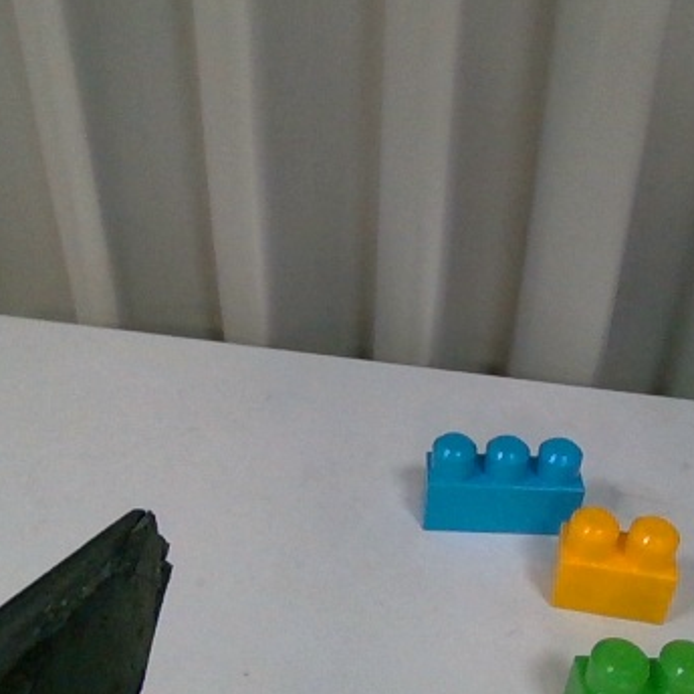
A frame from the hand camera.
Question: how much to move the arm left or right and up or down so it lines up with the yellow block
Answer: Adjust 10.2 cm to the right and 23.4 cm down.

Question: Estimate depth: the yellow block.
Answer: I'd estimate 43.9 cm.

